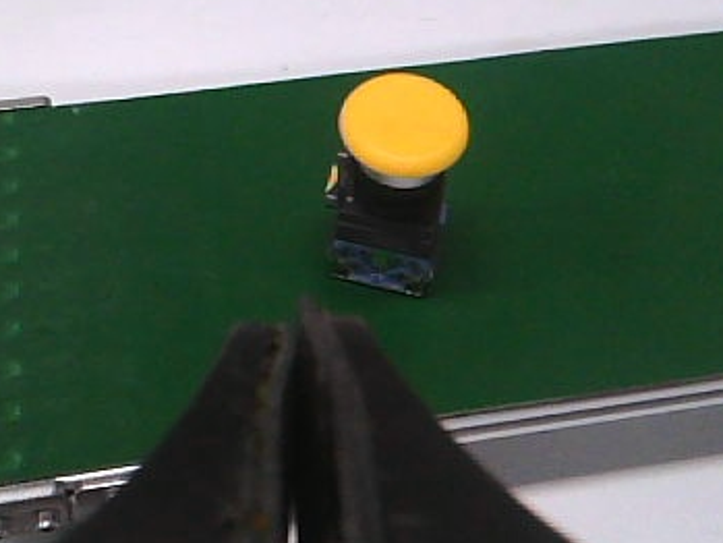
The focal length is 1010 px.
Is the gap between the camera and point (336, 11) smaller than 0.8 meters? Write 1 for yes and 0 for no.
1
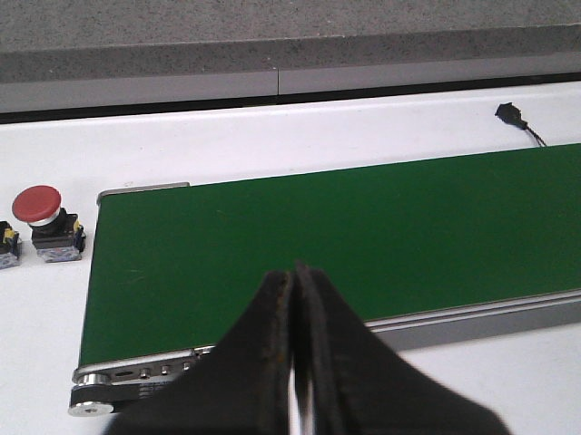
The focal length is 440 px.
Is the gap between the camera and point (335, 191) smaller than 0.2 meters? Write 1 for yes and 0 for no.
0
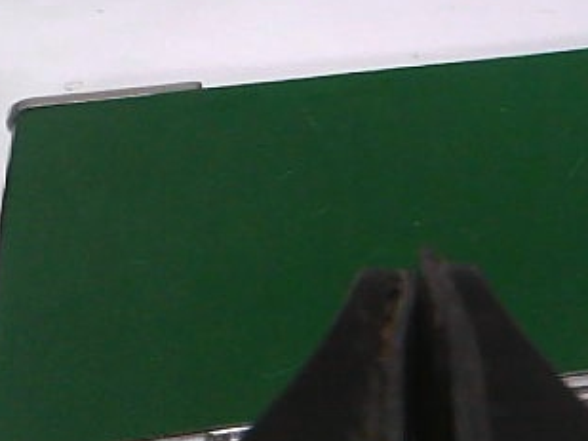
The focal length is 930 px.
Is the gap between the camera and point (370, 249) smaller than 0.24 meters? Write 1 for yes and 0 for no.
0
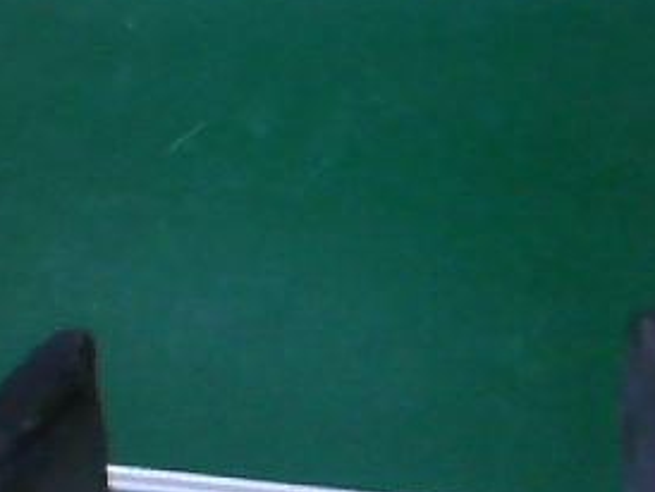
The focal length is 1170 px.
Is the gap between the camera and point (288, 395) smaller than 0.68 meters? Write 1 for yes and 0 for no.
1
